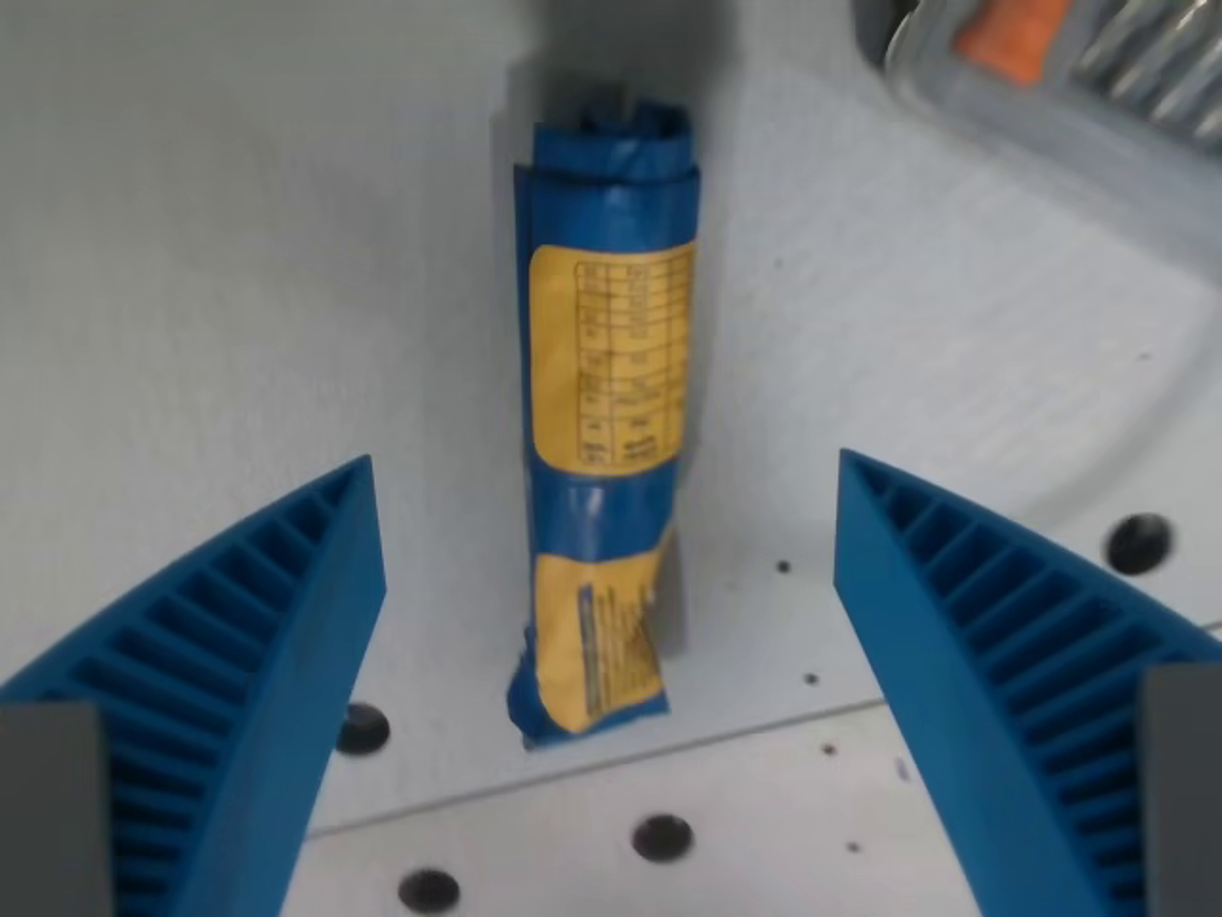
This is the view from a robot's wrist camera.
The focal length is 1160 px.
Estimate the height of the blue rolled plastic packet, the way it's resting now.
35 mm
